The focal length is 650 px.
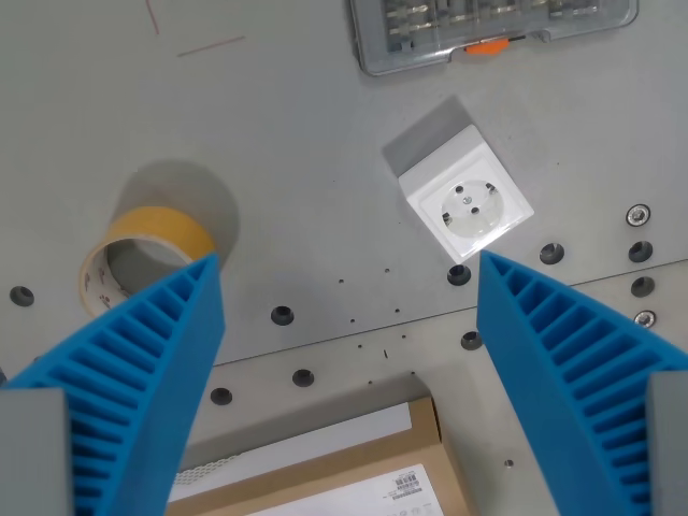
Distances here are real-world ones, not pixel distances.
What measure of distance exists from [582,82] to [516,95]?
43 millimetres

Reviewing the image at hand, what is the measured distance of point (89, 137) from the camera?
0.445 metres

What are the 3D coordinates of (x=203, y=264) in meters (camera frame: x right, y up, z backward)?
(-0.033, 0.000, -0.150)

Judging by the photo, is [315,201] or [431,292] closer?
[315,201]

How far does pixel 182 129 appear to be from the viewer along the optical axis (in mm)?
445

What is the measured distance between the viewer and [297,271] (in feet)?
1.622

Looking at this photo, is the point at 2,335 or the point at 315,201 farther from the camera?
the point at 2,335

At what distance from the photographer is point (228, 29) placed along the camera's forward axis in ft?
1.371

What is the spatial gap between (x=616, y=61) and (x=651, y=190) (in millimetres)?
100

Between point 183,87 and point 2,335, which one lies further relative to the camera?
point 2,335

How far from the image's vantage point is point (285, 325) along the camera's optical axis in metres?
0.515

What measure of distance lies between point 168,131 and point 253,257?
0.108 metres

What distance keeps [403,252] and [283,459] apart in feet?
0.657

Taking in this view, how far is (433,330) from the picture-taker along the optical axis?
0.520 metres

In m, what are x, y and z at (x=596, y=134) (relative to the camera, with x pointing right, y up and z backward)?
(0.172, 0.090, -0.453)

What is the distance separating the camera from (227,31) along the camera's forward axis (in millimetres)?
418

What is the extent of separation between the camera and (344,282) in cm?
49.9

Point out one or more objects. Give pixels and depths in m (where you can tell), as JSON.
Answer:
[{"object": "table", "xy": [321, 162], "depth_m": 0.457}, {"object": "clear plastic parts case", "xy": [490, 27]}, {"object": "white socket", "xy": [468, 209], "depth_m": 0.440}, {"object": "brown cardboard box", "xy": [355, 473], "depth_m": 0.500}]
